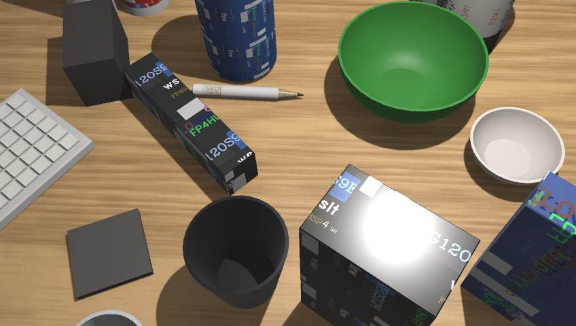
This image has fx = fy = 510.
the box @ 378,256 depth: 0.321 m.
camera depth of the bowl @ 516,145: 0.557 m.
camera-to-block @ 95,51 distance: 0.561 m.
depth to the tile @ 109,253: 0.502 m.
